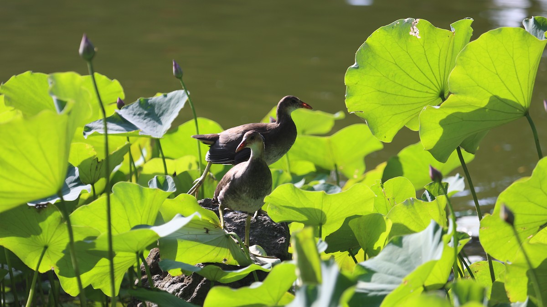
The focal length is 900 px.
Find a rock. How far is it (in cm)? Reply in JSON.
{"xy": [202, 284], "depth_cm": 184.0}
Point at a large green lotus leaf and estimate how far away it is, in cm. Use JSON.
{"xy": [403, 73], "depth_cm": 189.8}
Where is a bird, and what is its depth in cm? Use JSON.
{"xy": [268, 130], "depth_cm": 223.0}
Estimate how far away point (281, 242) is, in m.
1.988
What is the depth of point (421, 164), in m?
2.377
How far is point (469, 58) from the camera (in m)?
1.737
